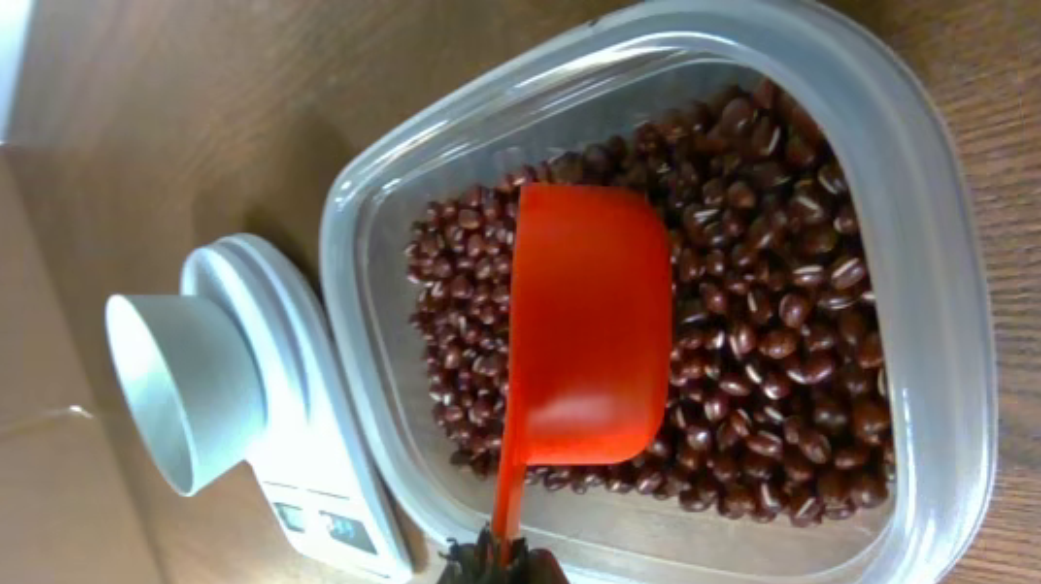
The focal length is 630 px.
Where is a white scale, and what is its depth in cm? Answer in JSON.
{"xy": [311, 462], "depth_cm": 37.4}
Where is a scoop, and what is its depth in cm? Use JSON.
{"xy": [591, 268], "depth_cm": 11.6}
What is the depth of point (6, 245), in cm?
96.7
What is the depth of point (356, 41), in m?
0.270
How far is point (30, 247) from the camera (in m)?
0.983
